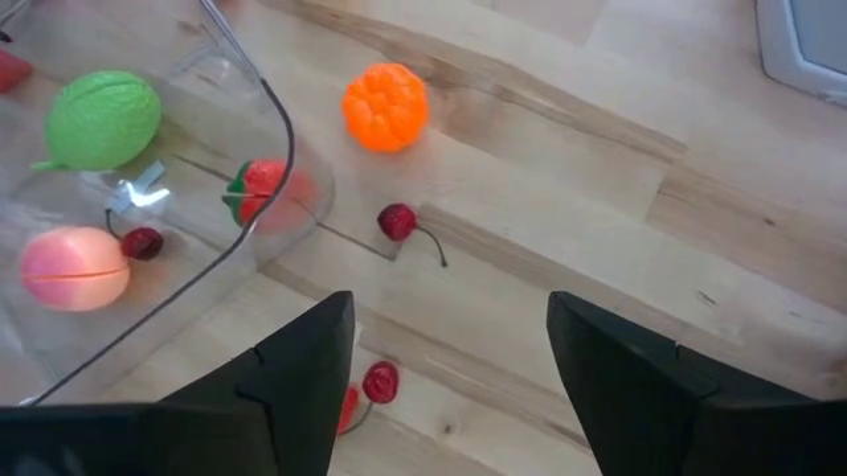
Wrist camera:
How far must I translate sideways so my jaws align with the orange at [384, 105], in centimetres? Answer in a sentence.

To line the gripper up with the orange at [384, 105], it needs to move 3.3 centimetres left.

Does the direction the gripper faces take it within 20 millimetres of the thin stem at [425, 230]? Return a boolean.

False

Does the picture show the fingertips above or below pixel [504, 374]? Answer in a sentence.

In the picture, the fingertips are above pixel [504, 374].

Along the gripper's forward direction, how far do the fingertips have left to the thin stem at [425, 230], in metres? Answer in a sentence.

Depth-wise, along the approach, the thin stem at [425, 230] lies in front of the fingers by 0.163 metres.

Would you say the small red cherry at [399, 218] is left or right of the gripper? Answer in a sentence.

Relative to the gripper, the small red cherry at [399, 218] is on the left.

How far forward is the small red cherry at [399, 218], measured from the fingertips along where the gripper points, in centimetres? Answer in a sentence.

The axial distance from the jaws to the small red cherry at [399, 218] is 15.0 centimetres.

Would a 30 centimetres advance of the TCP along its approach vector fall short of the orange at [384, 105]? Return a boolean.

False

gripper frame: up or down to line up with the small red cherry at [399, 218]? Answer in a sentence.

In the gripper's own frame, the vertical direction toward the small red cherry at [399, 218] is down.

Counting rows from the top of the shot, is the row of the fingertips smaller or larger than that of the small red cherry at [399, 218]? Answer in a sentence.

The row number is larger for the fingertips.

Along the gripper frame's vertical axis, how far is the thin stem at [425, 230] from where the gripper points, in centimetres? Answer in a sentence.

The gripper's vertical error to the thin stem at [425, 230], expressed in its own frame, is 3.6 centimetres down.

